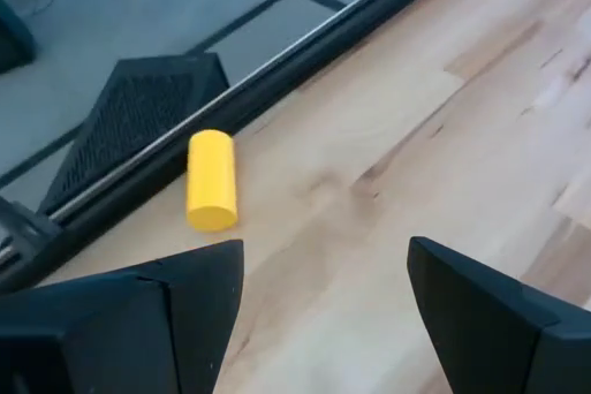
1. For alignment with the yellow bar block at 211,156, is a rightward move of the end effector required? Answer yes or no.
No.
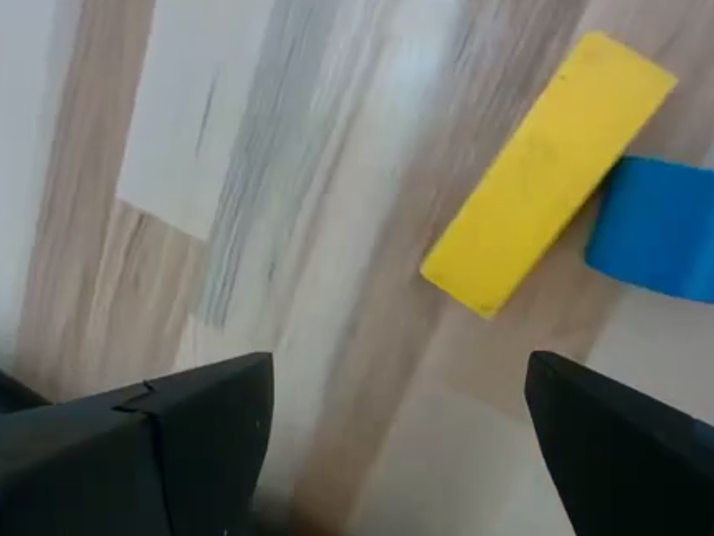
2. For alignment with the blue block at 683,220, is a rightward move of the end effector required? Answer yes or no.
Yes.
